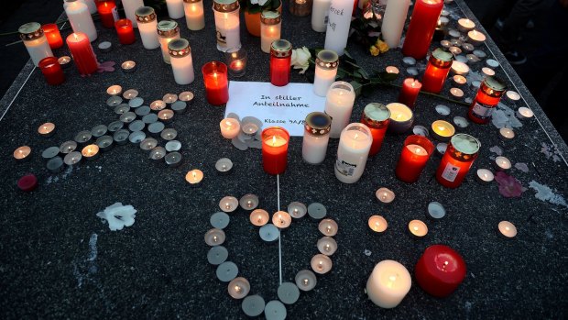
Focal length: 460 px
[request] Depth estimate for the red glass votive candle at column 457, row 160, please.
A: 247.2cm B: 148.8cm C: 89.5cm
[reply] C
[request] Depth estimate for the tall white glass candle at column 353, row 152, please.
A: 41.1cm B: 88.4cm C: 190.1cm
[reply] B
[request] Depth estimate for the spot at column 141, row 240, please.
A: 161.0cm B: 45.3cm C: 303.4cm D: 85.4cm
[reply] D
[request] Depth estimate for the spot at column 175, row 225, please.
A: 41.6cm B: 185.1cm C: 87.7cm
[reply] C
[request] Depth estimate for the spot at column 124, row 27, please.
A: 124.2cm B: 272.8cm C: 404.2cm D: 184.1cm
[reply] A
